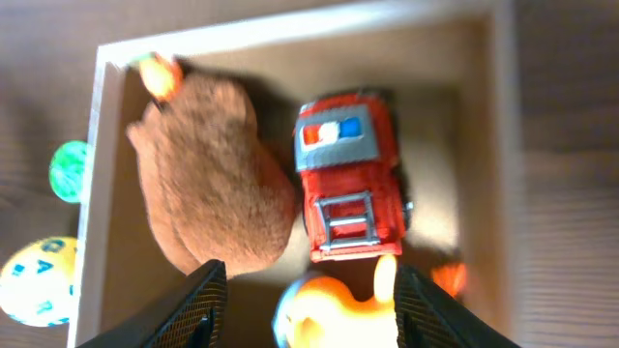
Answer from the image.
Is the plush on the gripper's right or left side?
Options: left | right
left
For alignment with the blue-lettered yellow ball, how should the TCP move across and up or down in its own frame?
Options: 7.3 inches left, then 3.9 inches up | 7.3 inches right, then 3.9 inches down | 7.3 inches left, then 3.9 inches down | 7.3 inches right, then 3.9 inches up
7.3 inches left, then 3.9 inches down
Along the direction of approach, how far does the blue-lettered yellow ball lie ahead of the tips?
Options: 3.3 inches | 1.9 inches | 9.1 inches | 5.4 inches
3.3 inches
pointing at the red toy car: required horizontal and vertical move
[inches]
0.7 inches right, then 0.7 inches up
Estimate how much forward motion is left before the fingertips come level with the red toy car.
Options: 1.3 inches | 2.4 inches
2.4 inches
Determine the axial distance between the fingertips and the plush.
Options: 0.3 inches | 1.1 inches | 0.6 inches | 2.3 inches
2.3 inches
